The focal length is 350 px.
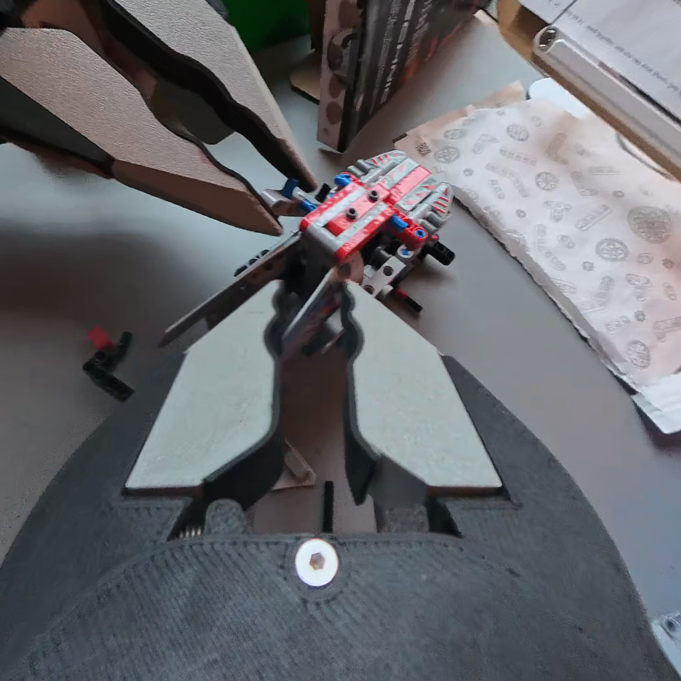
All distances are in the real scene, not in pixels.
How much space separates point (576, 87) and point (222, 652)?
35.7 centimetres

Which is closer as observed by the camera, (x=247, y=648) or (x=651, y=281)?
(x=247, y=648)

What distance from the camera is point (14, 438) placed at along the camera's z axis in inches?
6.90

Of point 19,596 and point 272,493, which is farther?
point 272,493

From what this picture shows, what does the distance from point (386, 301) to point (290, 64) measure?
0.835ft

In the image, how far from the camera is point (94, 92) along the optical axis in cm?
10.2

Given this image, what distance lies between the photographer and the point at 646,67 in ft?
0.777

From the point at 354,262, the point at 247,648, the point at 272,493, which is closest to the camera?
the point at 247,648

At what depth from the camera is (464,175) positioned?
0.279 meters

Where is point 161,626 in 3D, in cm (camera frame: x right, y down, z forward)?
(-2.2, 3.5, 4.4)

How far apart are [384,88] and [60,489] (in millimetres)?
338

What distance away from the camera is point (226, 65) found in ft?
0.395

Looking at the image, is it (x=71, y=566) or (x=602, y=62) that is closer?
(x=71, y=566)

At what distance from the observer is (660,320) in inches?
10.09

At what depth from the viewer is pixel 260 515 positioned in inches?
7.30

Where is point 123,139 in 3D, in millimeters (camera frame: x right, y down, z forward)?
(-72, -67, 107)

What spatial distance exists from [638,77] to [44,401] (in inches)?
16.44

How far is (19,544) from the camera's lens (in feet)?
0.175

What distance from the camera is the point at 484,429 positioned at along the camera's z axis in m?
0.079

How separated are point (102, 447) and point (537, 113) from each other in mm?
388

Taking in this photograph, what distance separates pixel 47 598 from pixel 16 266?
9.50 inches

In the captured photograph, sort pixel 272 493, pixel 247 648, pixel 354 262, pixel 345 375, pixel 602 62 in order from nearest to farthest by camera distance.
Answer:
pixel 247 648
pixel 354 262
pixel 272 493
pixel 345 375
pixel 602 62

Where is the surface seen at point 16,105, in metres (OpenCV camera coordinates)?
(-0.097, -0.070, 0.094)
